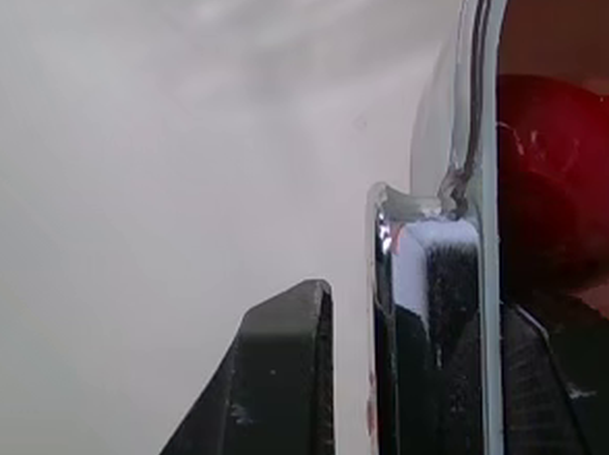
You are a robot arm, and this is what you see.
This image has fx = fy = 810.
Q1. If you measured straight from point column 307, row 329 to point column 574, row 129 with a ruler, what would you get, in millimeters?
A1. 48 millimeters

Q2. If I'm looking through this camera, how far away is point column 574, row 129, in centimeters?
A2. 10.4 centimeters

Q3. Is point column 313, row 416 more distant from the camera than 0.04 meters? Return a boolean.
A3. true

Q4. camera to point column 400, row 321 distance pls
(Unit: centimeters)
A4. 8.0 centimeters

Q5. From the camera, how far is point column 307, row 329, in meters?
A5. 0.080 meters

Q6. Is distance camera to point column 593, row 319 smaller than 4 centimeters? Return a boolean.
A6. false

